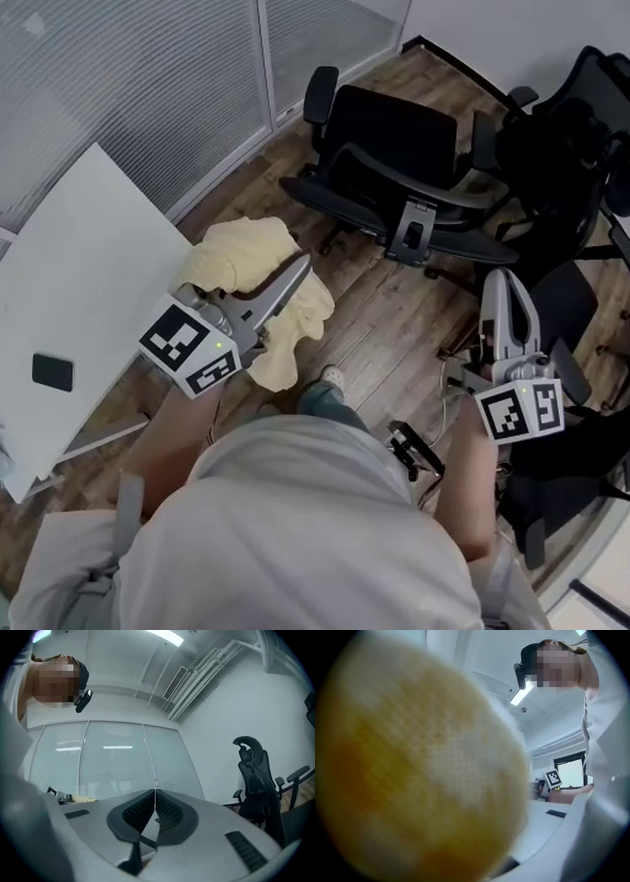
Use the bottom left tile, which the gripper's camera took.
whats closer to the camera the surface at [215, 777] or the surface at [198, 737] Answer: the surface at [215, 777]
Between the surface at [123, 689] and the surface at [215, 777], what's the distance? Roughly is fine. Answer: 11 ft
At what distance from the camera does the surface at [125, 772] appear? Roughly is fine. Answer: 3 ft
distance from camera to the surface at [138, 700]? Roughly is fine. Answer: 7 ft
At what distance from the camera does the surface at [123, 689] appear? Roughly is fine. Answer: 6 ft
Find the depth of the surface at [118, 711]. Roughly is fine. Answer: 5 ft
What's the z-distance of the surface at [129, 734] from the camera? Roughly is fine. Answer: 4 ft
What is the true 3D distance from the surface at [198, 737] to the surface at [118, 711]? Roughly is fine. Answer: 7 ft
